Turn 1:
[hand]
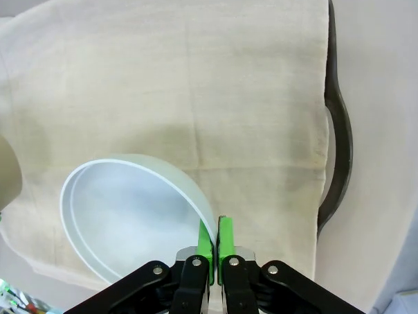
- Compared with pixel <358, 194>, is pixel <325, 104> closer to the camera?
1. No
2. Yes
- 2
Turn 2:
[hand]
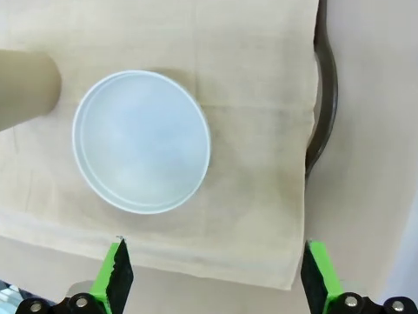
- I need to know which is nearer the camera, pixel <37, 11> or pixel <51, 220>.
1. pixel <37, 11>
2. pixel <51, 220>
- 1
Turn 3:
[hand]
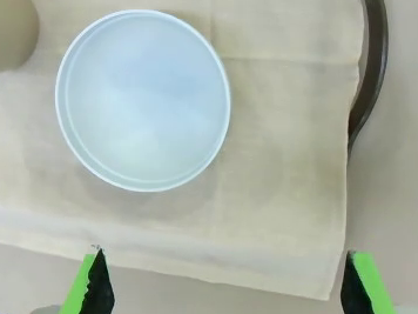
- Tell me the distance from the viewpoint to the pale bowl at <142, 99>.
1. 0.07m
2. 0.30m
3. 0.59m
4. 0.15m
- 2
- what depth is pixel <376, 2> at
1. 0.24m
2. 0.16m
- 1
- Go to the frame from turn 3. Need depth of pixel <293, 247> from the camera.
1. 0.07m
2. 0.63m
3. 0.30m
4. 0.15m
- 3
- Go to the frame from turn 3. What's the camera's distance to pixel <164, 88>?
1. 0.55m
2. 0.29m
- 2
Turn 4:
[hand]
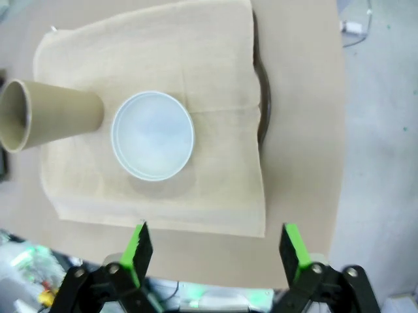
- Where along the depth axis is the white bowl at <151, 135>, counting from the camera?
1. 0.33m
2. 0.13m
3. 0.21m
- 1
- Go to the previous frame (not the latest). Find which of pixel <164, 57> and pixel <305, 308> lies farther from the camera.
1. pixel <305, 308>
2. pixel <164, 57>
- 1
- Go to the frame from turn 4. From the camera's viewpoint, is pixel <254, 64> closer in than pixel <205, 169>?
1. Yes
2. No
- 1
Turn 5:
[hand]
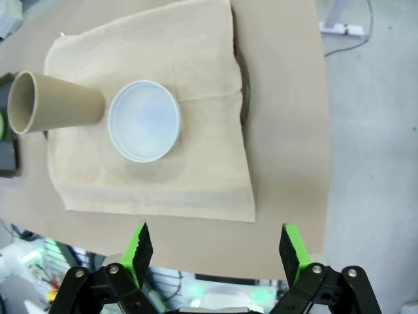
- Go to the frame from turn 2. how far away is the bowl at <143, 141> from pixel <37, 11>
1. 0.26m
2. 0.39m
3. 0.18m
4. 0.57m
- 3
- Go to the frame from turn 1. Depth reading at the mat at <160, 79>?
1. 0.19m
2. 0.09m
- 1
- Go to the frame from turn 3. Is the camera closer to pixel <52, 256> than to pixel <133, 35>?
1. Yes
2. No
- 2
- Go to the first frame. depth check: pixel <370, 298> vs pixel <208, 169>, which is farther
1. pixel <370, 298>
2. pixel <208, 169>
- 1
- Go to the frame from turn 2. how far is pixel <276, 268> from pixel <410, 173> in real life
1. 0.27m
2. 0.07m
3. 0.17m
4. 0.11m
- 3
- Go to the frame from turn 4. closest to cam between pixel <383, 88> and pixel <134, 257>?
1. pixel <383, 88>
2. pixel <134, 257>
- 2
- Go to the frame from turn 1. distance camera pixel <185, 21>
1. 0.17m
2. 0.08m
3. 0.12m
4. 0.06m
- 1
